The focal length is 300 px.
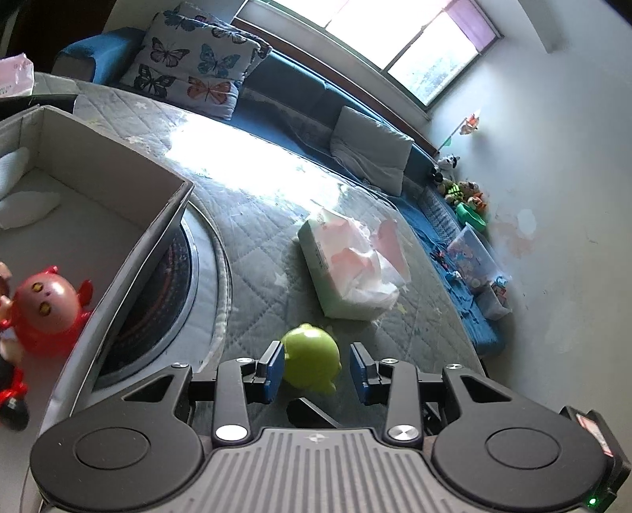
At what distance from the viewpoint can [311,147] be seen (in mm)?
1662

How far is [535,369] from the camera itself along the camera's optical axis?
1.344 metres

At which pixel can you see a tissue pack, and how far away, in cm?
(348,267), 28.6 cm

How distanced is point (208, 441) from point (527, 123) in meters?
2.597

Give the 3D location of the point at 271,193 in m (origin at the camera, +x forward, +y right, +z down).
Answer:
(0.399, -0.061, -0.087)

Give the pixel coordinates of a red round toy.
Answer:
(45,303)

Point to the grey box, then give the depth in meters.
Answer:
(117, 172), 0.197 meters

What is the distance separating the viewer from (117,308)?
11.9 cm

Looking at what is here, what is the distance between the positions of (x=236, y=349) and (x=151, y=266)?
0.091 m

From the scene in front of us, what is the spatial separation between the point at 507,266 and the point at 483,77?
1857mm

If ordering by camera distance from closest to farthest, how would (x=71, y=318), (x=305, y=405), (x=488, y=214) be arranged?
1. (x=71, y=318)
2. (x=305, y=405)
3. (x=488, y=214)

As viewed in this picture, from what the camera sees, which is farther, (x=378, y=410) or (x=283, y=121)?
(x=283, y=121)

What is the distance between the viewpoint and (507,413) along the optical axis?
5.7 centimetres

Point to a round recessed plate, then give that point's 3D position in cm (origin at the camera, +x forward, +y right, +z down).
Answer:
(173, 284), at (22.2, -11.7, 2.1)

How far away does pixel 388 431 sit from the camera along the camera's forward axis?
0.060m

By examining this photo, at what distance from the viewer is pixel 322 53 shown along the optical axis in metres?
1.965

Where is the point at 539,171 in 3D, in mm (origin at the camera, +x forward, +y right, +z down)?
(1595, 1578, -641)

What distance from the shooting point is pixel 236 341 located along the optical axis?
221 mm

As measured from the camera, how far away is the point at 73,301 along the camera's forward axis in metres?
0.119

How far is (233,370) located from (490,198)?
2313 millimetres

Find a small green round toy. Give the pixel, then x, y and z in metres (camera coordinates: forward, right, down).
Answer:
(312, 357), at (0.198, -0.003, 0.070)

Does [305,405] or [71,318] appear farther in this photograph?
[305,405]
